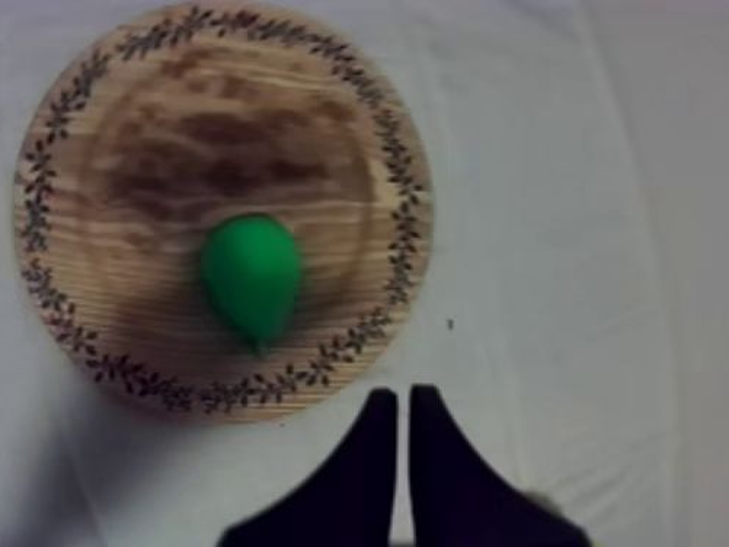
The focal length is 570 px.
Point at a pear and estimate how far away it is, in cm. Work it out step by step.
Location: (251, 278)
Endpoints: (218, 310), (294, 238)
Size in pixels = √((294 - 218)² + (310 - 238)²) = 105 px
Real size ≈ 6.6 cm
Depth = focal length × real size / size in pixels = 570 × 6.6 / 105 = 35.8 cm
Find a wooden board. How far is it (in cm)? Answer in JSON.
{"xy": [127, 162], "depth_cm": 33.9}
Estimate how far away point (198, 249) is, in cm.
35.9
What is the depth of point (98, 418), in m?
0.323
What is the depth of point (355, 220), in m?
0.407
